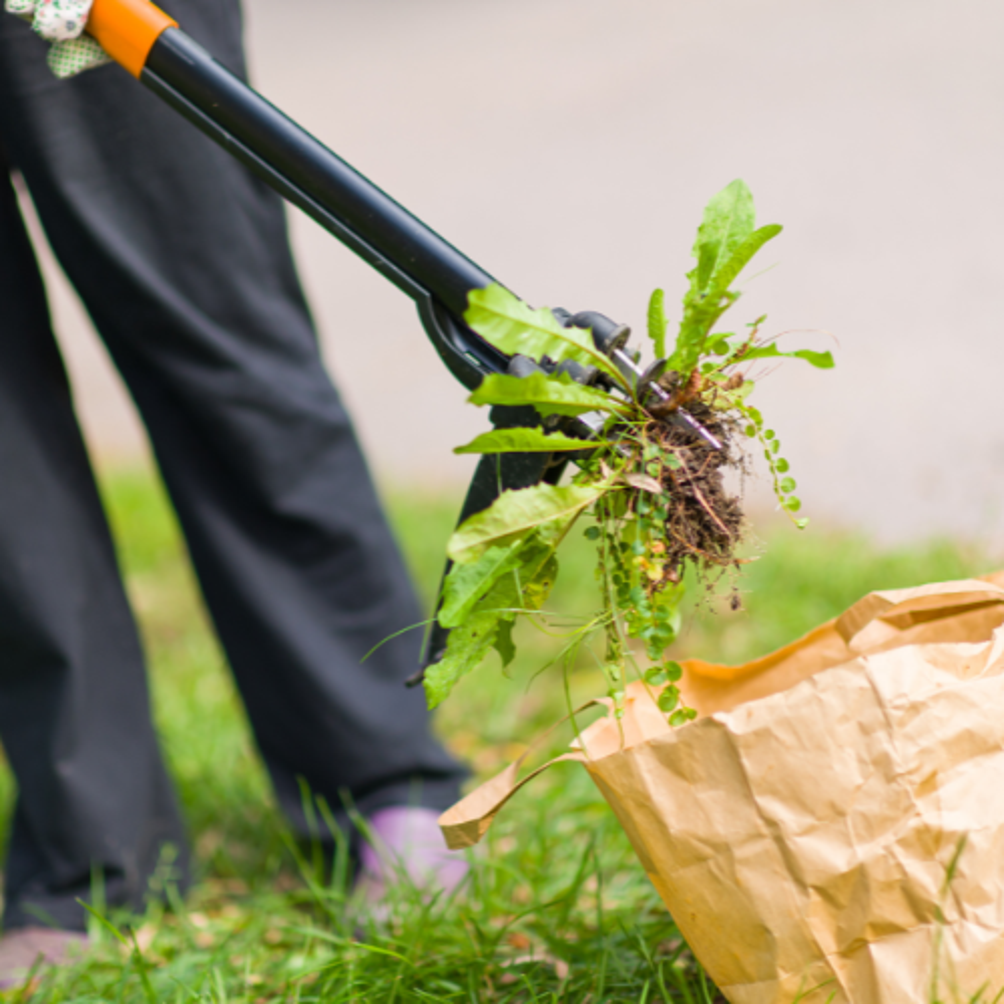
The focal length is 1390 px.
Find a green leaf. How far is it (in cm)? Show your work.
Position in the image: (717, 270)
Endpoints: (681, 376), (745, 187)
Size in the image = sqrt((745 - 681)^2 + (376 - 187)^2) = 200 px
Physical size: about 12.4 cm
Depth = focal length * physical size / size in the image = 1390 * 12.4 / 200 = 86.2 cm
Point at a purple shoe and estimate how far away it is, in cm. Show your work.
Position in the image: (406, 854)
Endpoints: (360, 854), (464, 858)
Size in the image = sqrt((464 - 360)^2 + (858 - 854)^2) = 104 px
Physical size: about 9.3 cm
Depth = focal length * physical size / size in the image = 1390 * 9.3 / 104 = 124.3 cm
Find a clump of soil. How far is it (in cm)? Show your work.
Position in the image: (699, 482)
Endpoints: (691, 382), (705, 571)
Size in the image = sqrt((705 - 691)^2 + (571 - 382)^2) = 190 px
Physical size: about 11.7 cm
Depth = focal length * physical size / size in the image = 1390 * 11.7 / 190 = 85.6 cm
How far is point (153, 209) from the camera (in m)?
1.17
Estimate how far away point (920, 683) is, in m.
0.83
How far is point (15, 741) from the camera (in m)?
1.24
